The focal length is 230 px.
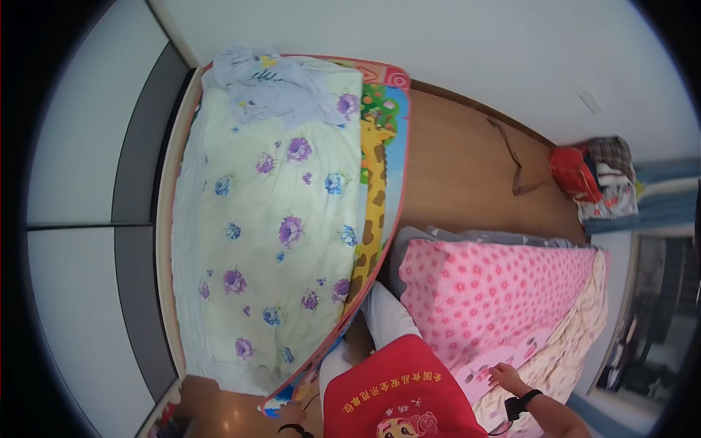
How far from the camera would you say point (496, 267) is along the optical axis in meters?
0.632

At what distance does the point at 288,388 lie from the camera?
61.7cm

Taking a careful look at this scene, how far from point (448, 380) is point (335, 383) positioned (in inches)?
11.67

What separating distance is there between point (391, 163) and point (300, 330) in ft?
2.932

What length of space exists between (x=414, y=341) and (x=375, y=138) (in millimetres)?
904

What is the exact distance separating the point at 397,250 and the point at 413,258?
144 mm

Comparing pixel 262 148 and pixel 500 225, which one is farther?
pixel 500 225

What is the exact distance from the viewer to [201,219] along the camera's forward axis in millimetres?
844

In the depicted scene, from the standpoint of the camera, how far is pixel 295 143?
0.933 m

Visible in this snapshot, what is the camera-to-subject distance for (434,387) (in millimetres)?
422

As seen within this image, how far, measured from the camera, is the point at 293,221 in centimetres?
95.4

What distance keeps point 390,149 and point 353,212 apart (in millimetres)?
357

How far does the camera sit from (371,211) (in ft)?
3.329

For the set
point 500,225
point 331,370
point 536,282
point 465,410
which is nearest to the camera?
point 465,410

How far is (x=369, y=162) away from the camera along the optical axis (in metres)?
1.050

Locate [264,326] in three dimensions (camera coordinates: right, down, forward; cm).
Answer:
(-50.4, 46.8, 91.9)

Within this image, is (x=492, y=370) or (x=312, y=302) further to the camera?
(x=312, y=302)

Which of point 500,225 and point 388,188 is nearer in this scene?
point 388,188

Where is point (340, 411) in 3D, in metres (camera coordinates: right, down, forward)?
(-0.070, 0.428, 0.397)

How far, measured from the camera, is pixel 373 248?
968 millimetres

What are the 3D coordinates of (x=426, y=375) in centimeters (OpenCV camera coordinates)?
(13.8, 35.9, 45.4)

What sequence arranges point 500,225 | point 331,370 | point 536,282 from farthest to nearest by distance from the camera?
point 500,225 → point 536,282 → point 331,370

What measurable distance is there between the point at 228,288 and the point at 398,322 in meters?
0.785
